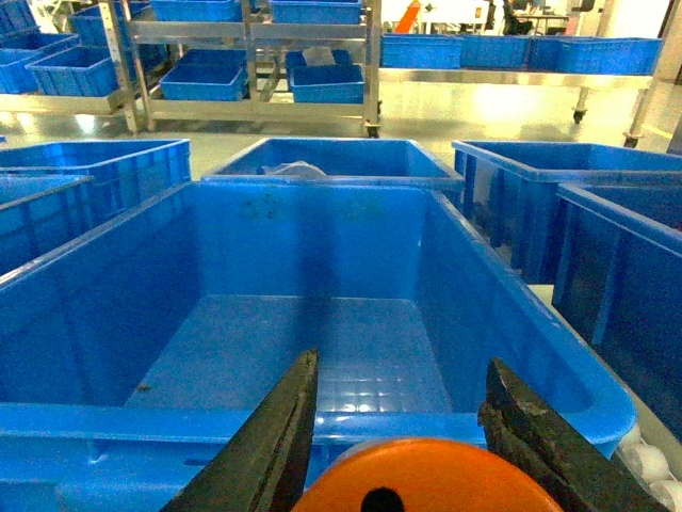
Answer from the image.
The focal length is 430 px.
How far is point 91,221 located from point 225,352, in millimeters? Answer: about 280 millimeters
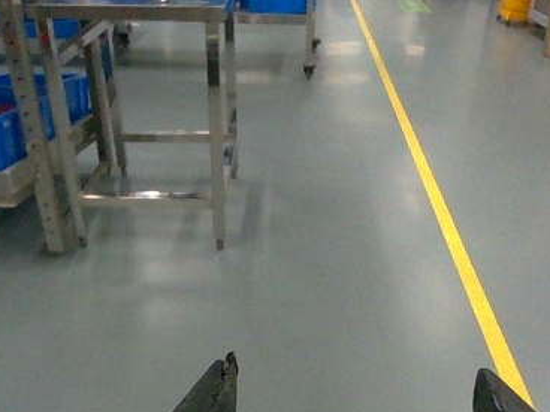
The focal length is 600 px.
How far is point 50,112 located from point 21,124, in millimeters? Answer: about 240 millimeters
